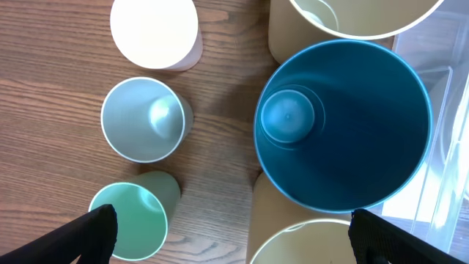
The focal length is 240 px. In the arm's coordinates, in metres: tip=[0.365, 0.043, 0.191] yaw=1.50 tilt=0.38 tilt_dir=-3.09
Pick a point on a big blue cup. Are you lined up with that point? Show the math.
Big blue cup: pixel (341, 125)
Going straight down, the gripper lands at: (242, 147)
Error right in the picture ≈ 0.092 m
Error up in the picture ≈ 0.032 m
Picture right, in the arm's axes = (cos(yaw), sin(yaw)) = (cos(1.50), sin(1.50)) = (0.071, 0.997)
Picture up, in the arm's axes = (-sin(yaw), cos(yaw)) = (-0.997, 0.071)
Move = error right * picture right + error up * picture up = 0.092 * (0.071, 0.997) + 0.032 * (-0.997, 0.071) = (-0.025, 0.094) m
Goal = tip + move = (0.365, 0.043) + (-0.025, 0.094) = (0.340, 0.137) m
Distance to move = sqrt((-0.025)^2 + 0.094^2) = 0.097 m
Lined up (within 0.02 m)? 0.097 >= 0.02, so no
